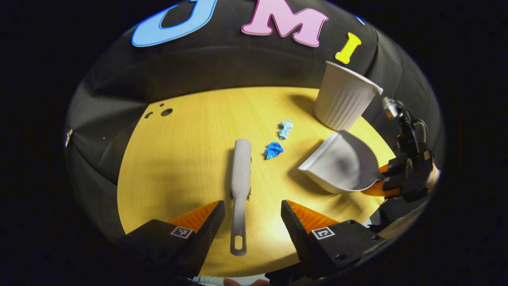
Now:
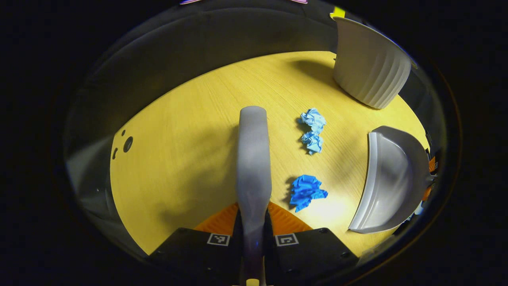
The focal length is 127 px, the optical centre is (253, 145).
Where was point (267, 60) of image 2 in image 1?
[275, 90]
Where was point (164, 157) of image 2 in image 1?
[201, 124]
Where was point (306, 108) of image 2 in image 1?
[285, 120]
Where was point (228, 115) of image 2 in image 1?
[244, 114]
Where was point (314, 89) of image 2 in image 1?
[296, 113]
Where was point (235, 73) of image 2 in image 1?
[254, 94]
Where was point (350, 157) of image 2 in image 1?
[303, 146]
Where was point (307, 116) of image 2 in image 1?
[283, 122]
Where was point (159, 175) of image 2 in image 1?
[194, 132]
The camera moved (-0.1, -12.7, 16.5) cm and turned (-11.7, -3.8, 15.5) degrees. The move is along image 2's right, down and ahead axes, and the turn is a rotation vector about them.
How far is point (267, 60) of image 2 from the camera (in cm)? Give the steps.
Match in image 1: (275, 90)
Lens distortion: too large to triangulate
Estimated depth ≈ 29.2 cm
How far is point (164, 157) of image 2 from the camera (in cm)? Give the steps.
Match in image 1: (201, 124)
Lens distortion: too large to triangulate
Estimated depth ≈ 18.6 cm
